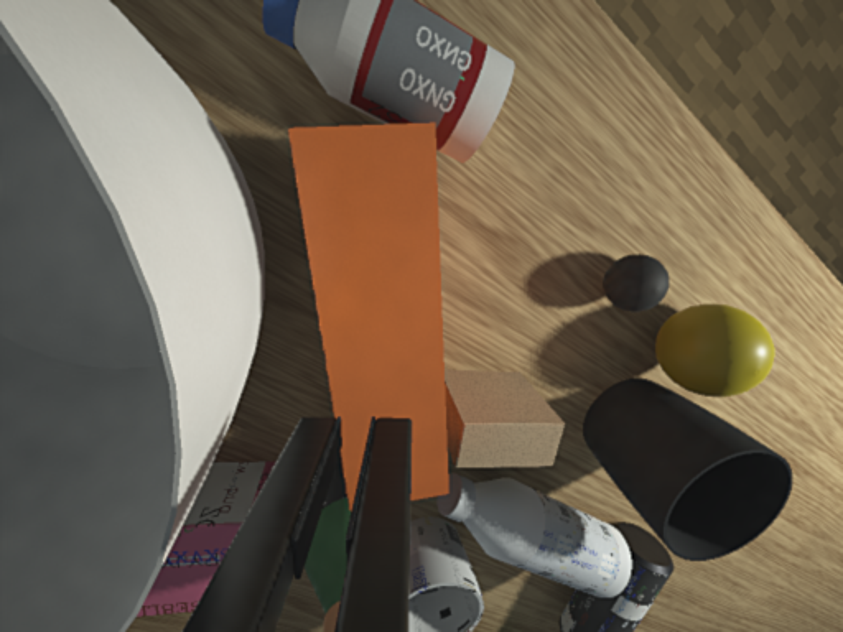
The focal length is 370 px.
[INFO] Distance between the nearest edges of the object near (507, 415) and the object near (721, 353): 97 millimetres
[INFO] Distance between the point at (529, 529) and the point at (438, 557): 73 millimetres
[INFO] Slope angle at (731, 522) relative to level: 90 degrees
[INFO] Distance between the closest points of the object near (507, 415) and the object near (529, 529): 44 millimetres
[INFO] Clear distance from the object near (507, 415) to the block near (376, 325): 15 millimetres
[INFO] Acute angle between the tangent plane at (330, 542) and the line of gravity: 27 degrees
